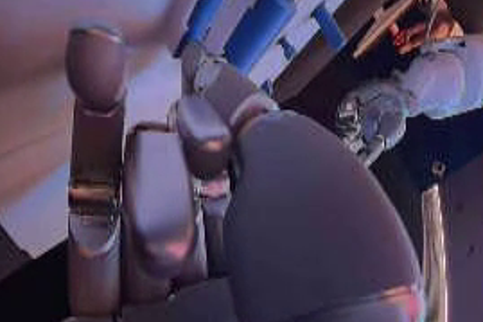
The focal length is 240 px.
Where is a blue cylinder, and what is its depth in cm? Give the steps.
Location: (273, 9)
Endpoints: (244, 13), (276, 37)
Size in the image = sqrt((276 - 244)**2 + (37 - 13)**2) = 40 px
True size ~ 2.3 cm
Distance from the camera = focal length * true size / size in the image = 240 * 2.3 / 40 = 13.8 cm
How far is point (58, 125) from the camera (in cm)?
11.8
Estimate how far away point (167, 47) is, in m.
0.145
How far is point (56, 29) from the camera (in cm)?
7.9
